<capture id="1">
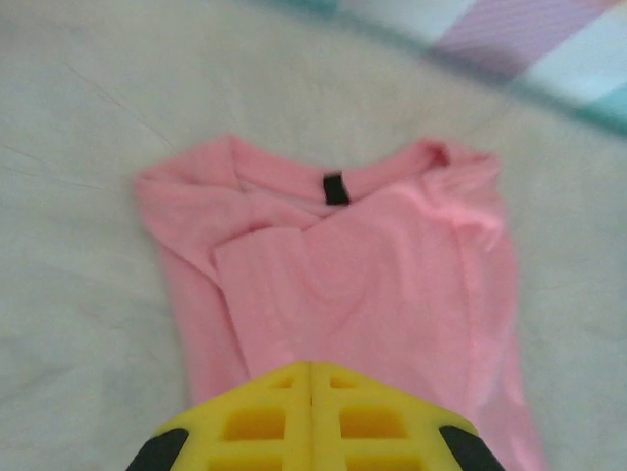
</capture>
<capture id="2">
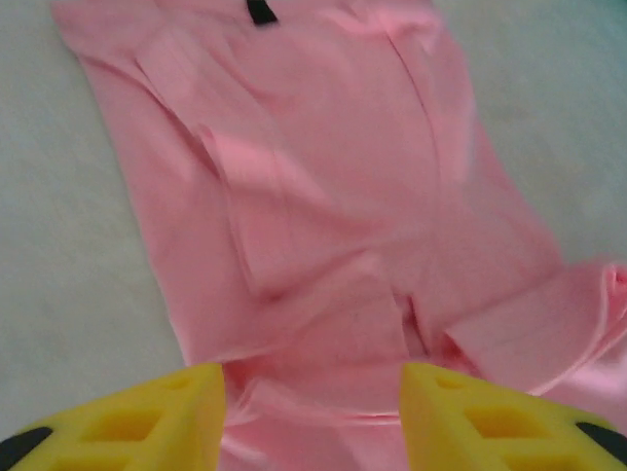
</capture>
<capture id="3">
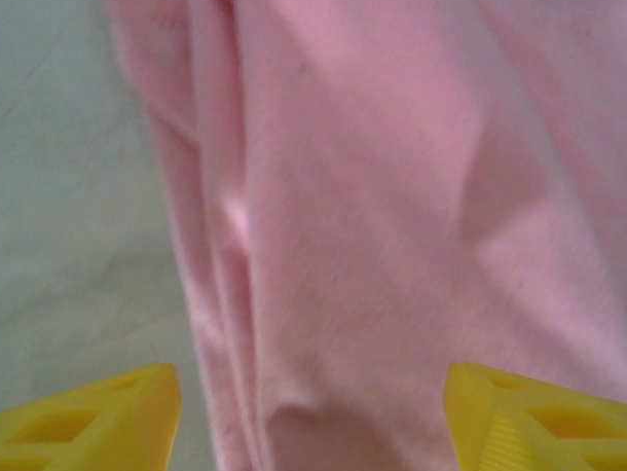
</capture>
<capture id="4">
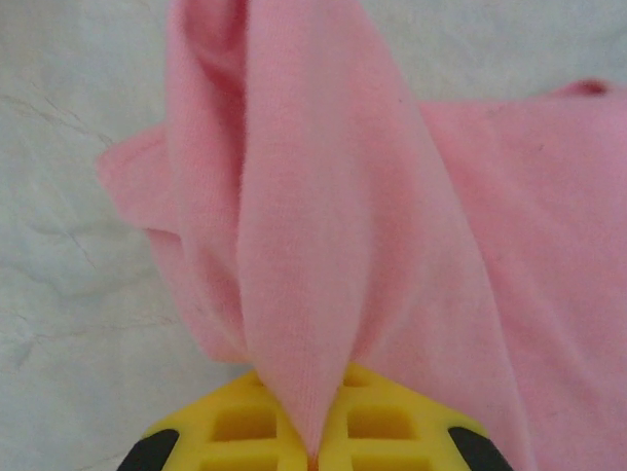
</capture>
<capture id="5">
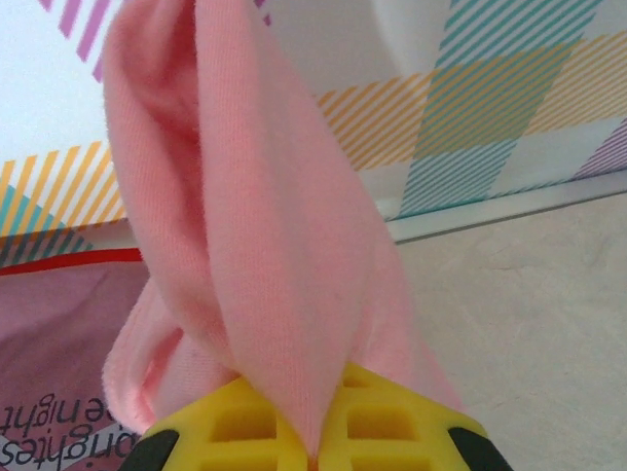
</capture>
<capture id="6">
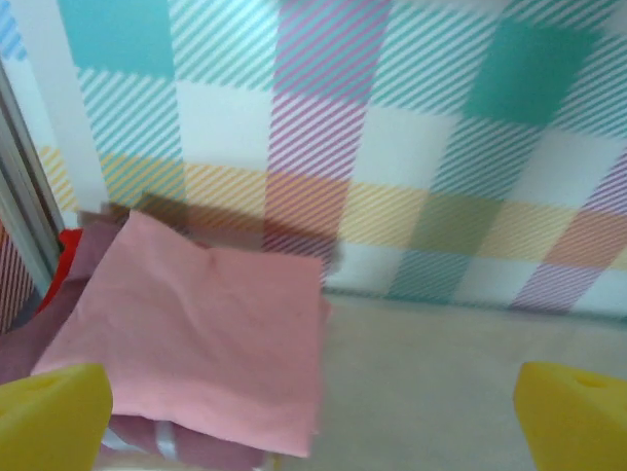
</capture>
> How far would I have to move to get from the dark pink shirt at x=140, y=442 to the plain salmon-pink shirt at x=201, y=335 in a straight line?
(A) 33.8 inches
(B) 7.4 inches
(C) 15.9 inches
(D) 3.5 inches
(D)
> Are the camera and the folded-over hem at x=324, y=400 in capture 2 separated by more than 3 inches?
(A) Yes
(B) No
(A)
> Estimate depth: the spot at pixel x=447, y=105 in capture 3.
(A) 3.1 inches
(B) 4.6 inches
(B)
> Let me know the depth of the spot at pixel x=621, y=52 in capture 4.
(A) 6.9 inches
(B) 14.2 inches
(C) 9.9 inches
(A)
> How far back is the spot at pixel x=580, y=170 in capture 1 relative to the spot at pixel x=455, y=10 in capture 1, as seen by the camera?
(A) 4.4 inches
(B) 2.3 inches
(B)
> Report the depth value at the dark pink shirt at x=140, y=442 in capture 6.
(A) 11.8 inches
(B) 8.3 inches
(A)
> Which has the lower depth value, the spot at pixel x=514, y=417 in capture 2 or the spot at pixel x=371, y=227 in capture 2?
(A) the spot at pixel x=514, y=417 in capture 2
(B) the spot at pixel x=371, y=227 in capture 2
(A)
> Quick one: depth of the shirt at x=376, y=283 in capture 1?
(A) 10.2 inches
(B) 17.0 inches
(A)
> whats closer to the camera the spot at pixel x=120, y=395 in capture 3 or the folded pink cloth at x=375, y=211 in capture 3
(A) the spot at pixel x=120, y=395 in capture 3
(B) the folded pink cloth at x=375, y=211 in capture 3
(A)
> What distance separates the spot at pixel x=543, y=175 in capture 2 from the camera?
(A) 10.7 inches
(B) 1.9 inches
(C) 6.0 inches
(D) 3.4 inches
(A)
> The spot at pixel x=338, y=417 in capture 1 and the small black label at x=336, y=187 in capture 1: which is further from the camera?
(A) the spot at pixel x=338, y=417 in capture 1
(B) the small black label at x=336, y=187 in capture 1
(B)
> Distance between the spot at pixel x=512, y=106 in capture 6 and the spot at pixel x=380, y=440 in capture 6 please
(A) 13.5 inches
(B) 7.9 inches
(A)
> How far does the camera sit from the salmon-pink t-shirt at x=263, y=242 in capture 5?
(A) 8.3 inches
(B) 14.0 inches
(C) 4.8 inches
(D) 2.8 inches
(D)
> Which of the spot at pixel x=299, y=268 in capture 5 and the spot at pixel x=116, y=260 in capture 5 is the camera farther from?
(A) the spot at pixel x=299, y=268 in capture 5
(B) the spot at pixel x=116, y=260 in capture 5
(B)
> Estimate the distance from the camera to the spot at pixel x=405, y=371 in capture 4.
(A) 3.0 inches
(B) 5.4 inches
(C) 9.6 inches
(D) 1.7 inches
(B)
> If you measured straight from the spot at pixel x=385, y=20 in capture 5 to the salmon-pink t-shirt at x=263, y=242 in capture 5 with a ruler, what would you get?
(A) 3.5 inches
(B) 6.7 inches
(B)
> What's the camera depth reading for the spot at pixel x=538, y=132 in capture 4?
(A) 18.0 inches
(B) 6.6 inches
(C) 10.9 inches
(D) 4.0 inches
(B)
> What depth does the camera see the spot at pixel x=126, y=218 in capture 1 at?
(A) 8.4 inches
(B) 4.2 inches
(A)
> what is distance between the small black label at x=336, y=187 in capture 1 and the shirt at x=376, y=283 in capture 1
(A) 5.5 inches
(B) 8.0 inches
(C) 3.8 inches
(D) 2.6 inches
(D)
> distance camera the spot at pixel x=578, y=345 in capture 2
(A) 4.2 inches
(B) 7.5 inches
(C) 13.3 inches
(B)
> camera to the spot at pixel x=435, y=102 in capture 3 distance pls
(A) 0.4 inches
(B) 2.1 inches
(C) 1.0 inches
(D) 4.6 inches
(D)
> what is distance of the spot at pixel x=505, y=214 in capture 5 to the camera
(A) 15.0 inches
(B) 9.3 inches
(A)
